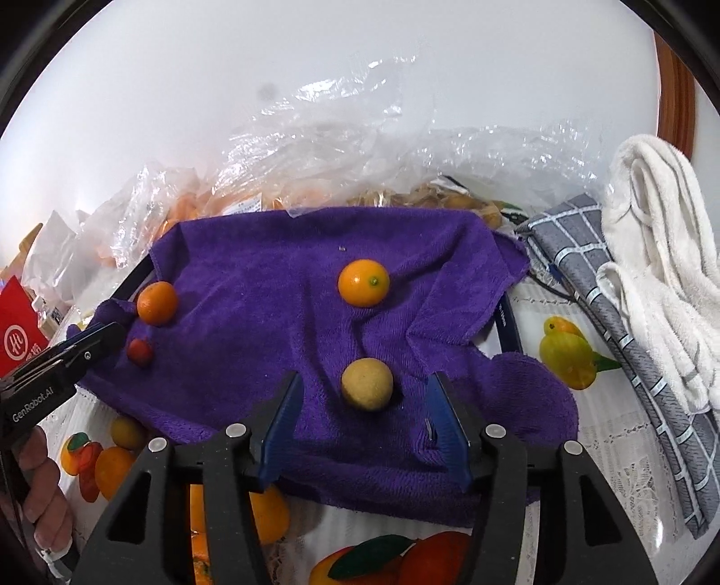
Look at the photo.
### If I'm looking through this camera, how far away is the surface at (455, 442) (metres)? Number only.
0.073

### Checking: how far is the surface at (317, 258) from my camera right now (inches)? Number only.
9.2

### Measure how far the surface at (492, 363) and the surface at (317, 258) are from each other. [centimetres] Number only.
16.4

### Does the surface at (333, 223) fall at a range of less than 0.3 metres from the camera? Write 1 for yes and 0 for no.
1

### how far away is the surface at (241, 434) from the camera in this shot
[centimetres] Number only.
7.0

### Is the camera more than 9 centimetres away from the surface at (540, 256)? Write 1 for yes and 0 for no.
1

